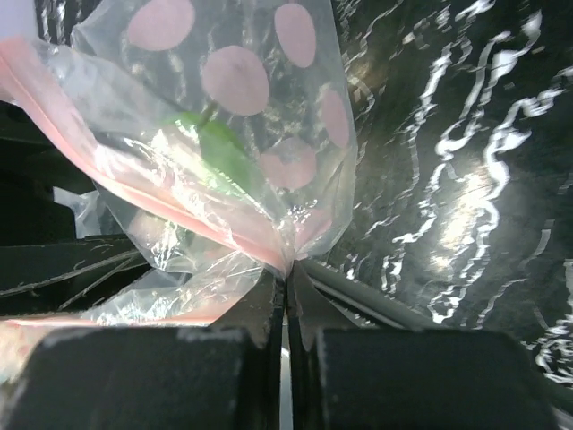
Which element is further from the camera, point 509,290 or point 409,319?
point 409,319

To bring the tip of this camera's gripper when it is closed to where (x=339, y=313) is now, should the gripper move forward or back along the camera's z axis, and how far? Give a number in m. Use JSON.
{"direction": "back", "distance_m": 0.061}

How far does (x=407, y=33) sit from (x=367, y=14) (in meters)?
0.042

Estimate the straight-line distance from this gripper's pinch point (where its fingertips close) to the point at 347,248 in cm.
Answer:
26.7

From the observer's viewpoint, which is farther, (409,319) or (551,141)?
(409,319)

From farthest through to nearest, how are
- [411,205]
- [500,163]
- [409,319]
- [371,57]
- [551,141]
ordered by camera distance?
[409,319], [411,205], [371,57], [500,163], [551,141]

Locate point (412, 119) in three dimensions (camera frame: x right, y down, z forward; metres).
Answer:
(0.114, -0.093, 0.326)

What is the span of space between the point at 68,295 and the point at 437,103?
1.018 feet

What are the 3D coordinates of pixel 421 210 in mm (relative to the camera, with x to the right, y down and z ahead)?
(131, -8, 350)

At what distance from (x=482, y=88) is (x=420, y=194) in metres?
0.107

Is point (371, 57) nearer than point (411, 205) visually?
Yes

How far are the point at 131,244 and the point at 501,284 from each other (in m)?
0.329

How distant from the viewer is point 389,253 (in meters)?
0.383

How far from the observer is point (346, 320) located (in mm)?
84

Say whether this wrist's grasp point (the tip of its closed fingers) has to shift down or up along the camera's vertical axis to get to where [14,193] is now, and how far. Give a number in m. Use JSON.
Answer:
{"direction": "up", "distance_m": 0.031}

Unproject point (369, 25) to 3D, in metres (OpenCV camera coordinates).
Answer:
(0.073, -0.177, 0.318)

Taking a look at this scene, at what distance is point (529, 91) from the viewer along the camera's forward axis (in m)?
0.275

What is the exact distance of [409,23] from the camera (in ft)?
0.989

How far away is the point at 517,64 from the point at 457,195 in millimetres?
116

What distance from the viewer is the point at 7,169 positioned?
15.0 centimetres

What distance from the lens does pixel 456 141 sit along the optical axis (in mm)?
313

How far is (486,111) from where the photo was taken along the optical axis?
294 millimetres

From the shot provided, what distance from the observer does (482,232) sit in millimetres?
327

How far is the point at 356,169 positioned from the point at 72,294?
0.938 ft

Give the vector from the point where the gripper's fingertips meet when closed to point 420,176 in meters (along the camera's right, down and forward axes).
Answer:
(0.128, -0.060, 0.190)

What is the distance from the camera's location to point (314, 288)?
0.353 feet

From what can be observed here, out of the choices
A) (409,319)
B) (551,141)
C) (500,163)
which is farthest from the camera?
(409,319)
